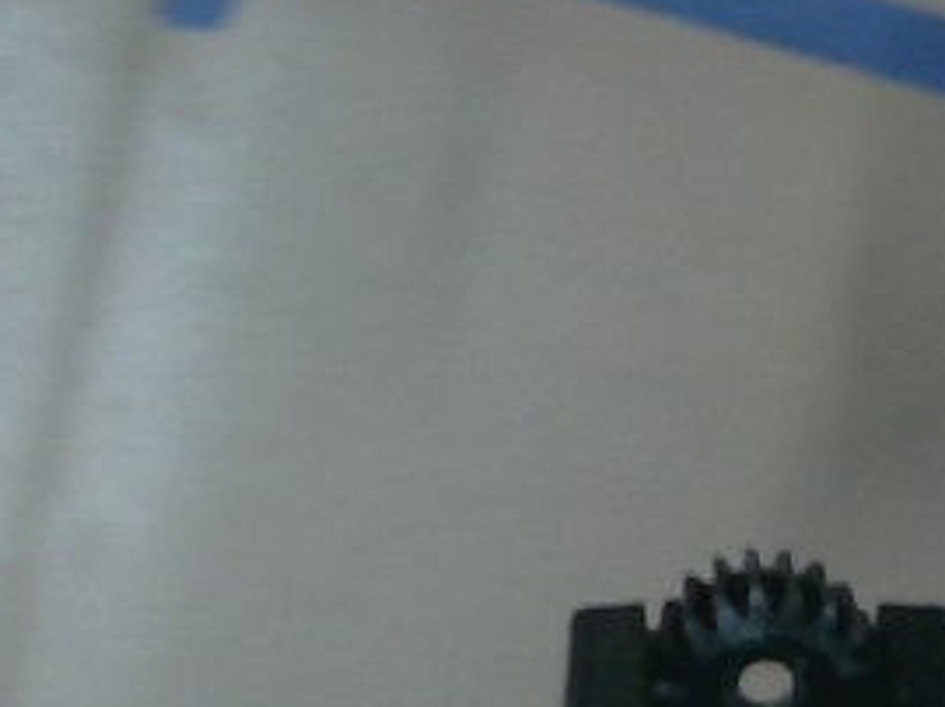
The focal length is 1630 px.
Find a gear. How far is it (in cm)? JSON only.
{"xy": [761, 652], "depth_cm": 14.1}
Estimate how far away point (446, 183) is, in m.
0.210
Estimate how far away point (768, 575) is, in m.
0.144
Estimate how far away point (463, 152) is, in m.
0.210
